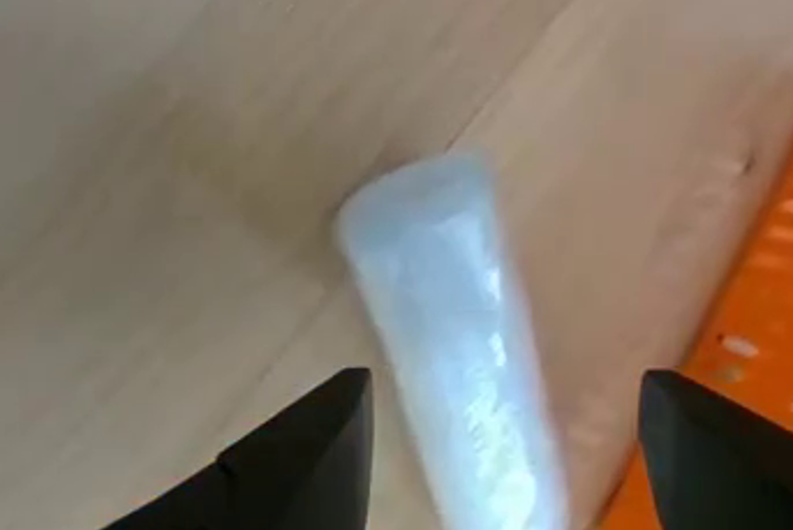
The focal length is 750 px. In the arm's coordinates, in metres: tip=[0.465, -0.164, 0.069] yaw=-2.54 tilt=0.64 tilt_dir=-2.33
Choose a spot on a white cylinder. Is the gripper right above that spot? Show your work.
White cylinder: at (461, 403)
Where the gripper would land: (280, 297)
Error right in the picture ≈ 0.026 m
Error up in the picture ≈ -0.022 m
Picture right, in the arm's axes = (cos(yaw), sin(yaw)) = (cos(-2.54), sin(-2.54)) = (-0.824, -0.566)
Picture up, in the arm's axes = (-sin(yaw), cos(yaw)) = (0.566, -0.824)
Move = error right × picture right + error up × picture up = 0.026 × (-0.824, -0.566) + (-0.022) × (0.566, -0.824) = (-0.034, 0.003) m
Target = tip + move = (0.465, -0.164) + (-0.034, 0.003) = (0.431, -0.161) m
Distance to move = √((-0.034)² + 0.003²) = 0.034 m
Lined up (within 0.02 m)? 0.034 ≥ 0.02, so no
